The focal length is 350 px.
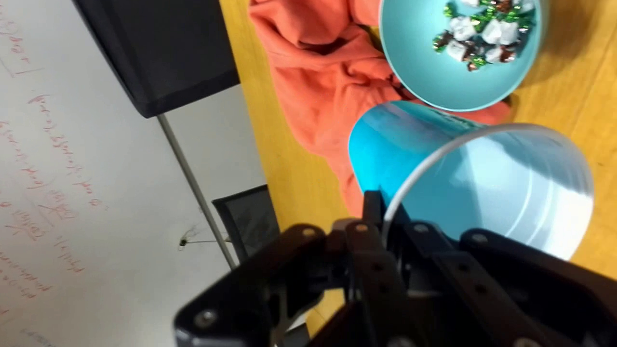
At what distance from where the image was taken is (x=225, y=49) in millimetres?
1001

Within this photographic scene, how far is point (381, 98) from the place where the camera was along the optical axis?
1.493 feet

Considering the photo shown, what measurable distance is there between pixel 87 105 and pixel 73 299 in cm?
107.0

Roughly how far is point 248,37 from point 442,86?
1.669ft

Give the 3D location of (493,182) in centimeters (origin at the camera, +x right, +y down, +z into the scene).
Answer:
(10.4, 0.4, 20.2)

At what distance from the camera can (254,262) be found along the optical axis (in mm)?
106

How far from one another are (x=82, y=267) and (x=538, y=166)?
7.084ft

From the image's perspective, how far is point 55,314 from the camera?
73.51 inches

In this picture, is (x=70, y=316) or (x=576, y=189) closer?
(x=576, y=189)

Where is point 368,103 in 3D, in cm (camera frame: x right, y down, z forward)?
(7.4, -9.3, 46.3)

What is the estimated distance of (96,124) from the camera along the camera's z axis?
157.0 cm

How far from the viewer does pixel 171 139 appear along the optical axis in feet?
5.857

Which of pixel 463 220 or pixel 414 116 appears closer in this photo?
pixel 414 116

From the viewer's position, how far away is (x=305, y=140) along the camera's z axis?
0.604 metres

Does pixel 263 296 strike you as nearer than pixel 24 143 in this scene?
Yes

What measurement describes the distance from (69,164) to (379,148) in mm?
1797

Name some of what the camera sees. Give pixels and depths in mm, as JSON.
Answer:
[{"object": "cup", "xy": [400, 145], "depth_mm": 162}]

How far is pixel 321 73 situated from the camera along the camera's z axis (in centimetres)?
52.3
